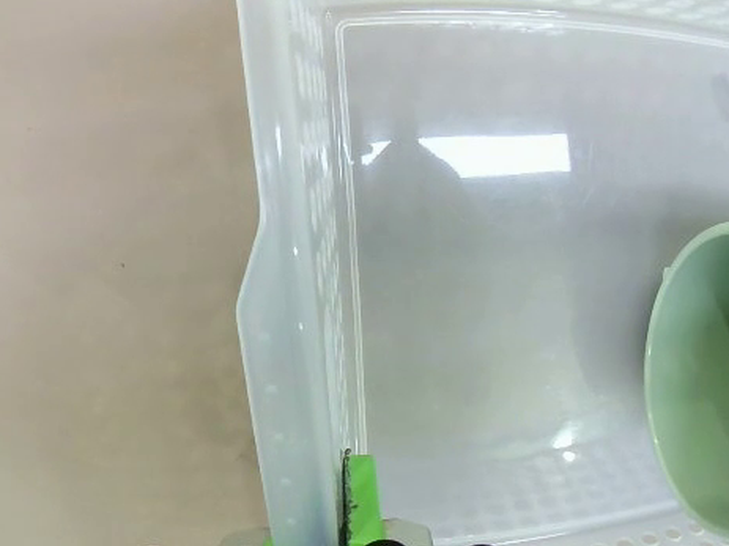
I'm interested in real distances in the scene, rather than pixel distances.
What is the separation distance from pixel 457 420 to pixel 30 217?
6.45 inches

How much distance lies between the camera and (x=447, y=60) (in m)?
0.171

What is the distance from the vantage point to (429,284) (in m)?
0.189

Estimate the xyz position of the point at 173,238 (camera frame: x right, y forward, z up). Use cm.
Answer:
(-5.8, 16.8, 1.1)

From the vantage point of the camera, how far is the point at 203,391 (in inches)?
7.13

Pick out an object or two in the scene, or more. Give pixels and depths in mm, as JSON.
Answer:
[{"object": "wall", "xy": [284, 328], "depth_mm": 91}]

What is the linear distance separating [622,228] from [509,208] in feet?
0.153

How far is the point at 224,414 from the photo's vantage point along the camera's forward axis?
7.26 inches

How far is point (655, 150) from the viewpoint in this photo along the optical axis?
0.621 ft

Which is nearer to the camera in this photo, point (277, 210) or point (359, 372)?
point (277, 210)

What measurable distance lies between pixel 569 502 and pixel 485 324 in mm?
97

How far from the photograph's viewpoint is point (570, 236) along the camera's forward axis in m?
0.193

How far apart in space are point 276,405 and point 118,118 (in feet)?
0.366

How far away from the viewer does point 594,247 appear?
19.5cm

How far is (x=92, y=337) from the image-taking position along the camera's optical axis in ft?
0.560

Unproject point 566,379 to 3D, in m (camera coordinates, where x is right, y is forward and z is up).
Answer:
(0.077, 0.206, -0.039)
